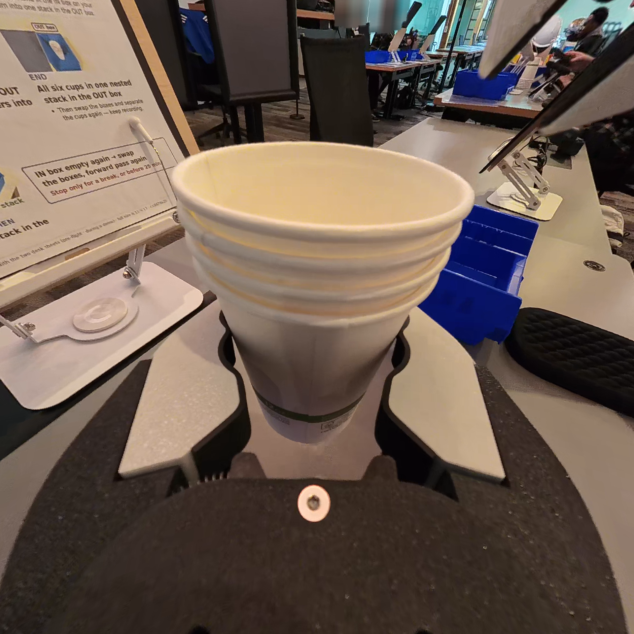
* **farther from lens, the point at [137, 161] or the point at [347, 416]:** point at [137, 161]
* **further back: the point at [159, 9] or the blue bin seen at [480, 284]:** point at [159, 9]
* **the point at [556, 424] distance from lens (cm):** 29.7
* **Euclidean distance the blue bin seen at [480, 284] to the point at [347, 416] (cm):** 25.0
